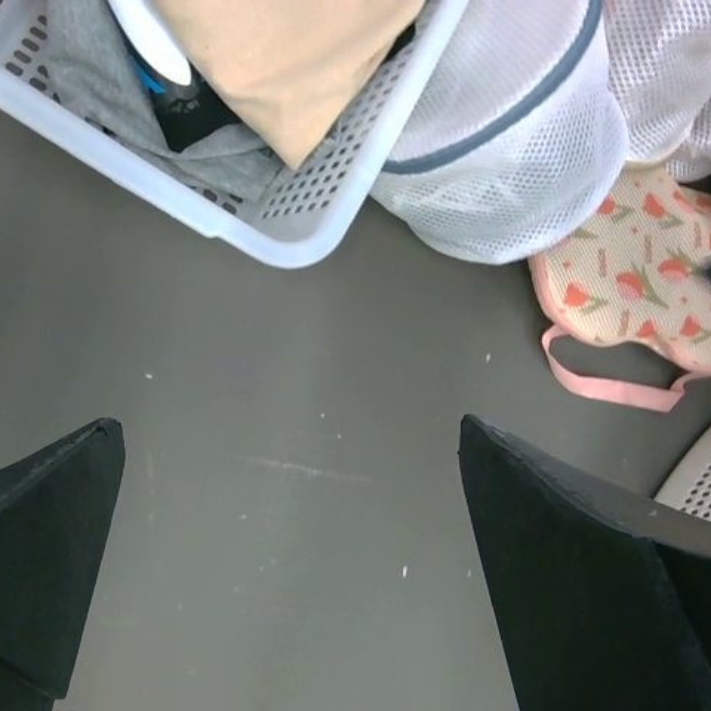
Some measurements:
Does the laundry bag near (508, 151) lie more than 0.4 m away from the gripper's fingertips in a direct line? no
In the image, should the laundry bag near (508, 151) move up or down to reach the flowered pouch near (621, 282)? down
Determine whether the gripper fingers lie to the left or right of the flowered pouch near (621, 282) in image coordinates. left
